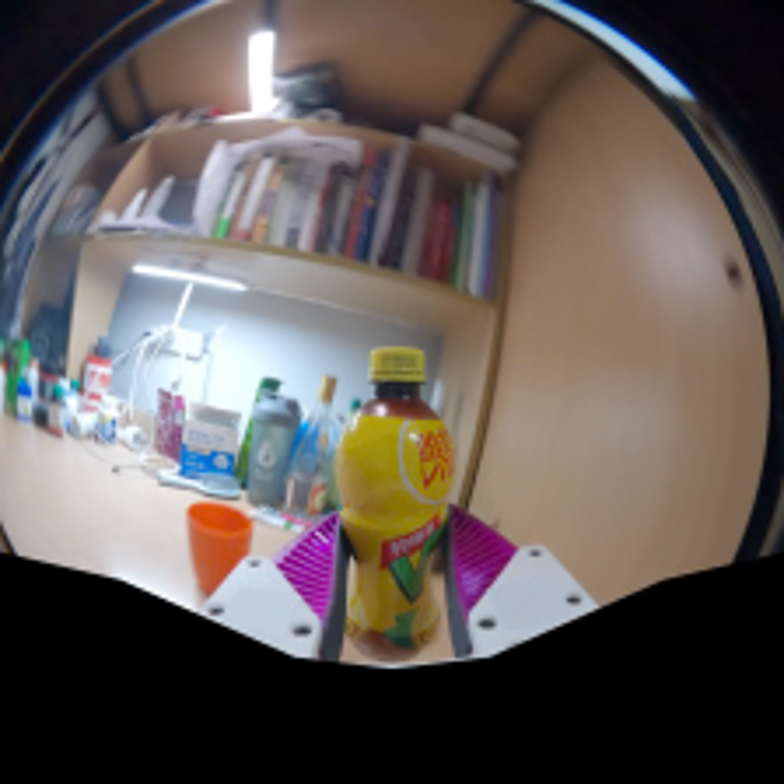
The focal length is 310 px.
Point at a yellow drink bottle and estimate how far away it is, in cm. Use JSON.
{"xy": [397, 491], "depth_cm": 10.1}
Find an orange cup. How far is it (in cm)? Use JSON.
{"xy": [218, 547], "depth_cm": 22.7}
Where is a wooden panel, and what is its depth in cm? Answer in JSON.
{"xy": [614, 316], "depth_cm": 26.9}
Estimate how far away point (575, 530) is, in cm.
26.2
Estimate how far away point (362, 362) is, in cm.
85.7
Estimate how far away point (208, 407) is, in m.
0.544
